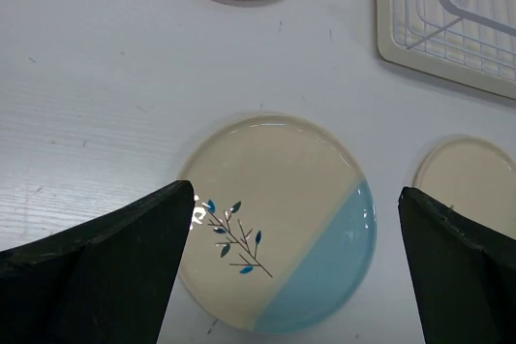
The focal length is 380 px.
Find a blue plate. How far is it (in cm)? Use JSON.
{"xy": [281, 219], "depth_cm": 36.8}
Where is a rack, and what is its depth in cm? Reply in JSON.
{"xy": [473, 1], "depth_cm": 55.7}
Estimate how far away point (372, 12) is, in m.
0.49
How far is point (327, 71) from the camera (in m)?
0.44
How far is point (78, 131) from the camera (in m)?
0.32
